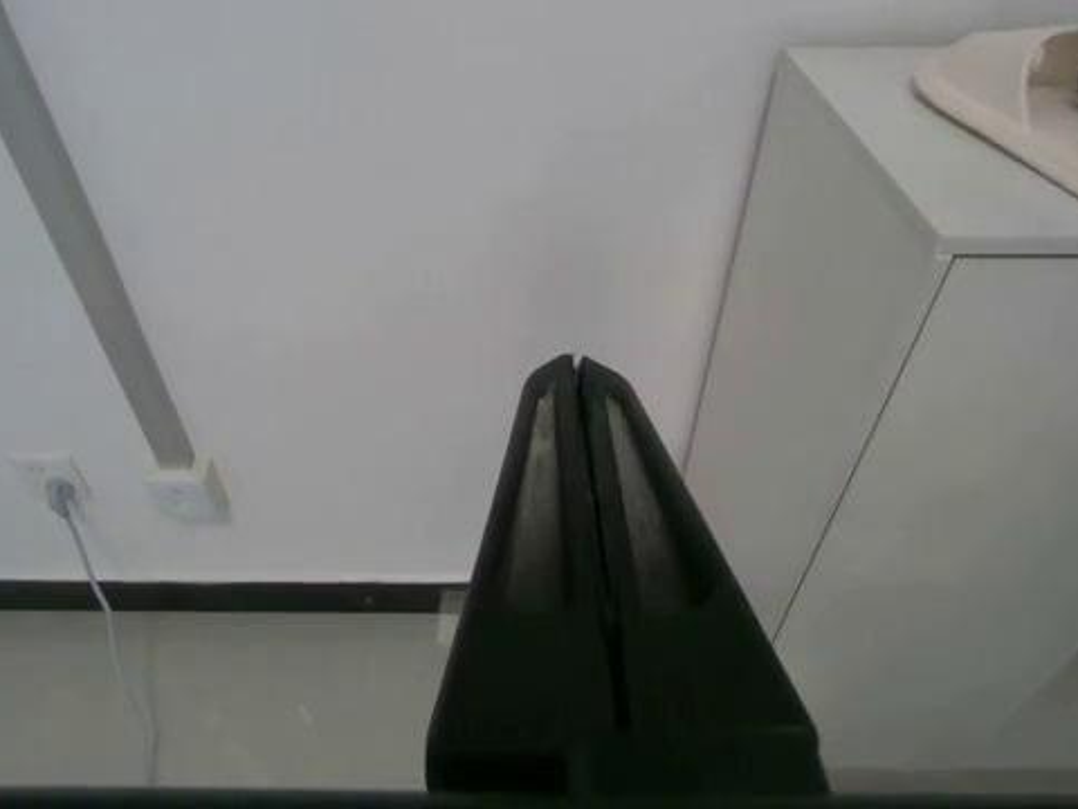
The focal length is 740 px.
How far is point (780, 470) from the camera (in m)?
0.51
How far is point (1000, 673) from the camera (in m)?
0.57
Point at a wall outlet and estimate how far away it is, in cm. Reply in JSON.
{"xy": [187, 491], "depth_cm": 77.5}
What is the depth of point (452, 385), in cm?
70.4
